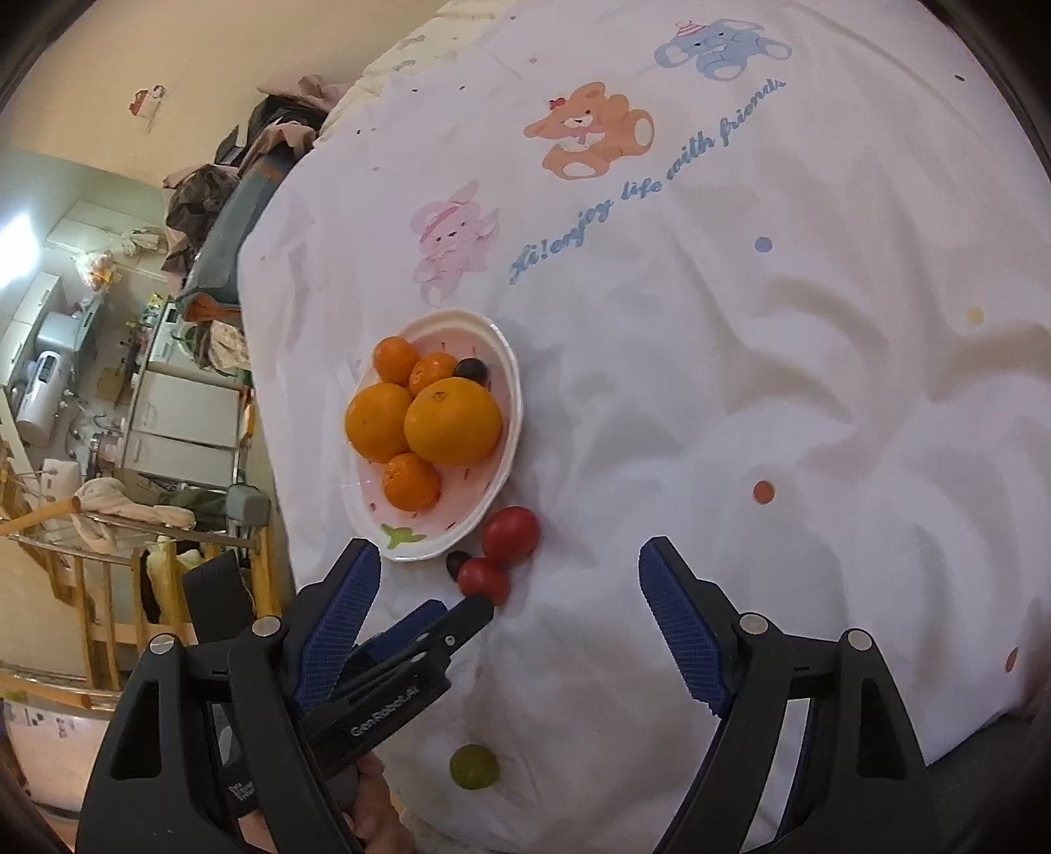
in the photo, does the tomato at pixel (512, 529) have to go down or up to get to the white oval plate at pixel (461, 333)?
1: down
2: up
2
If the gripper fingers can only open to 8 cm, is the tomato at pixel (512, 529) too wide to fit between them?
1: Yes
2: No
2
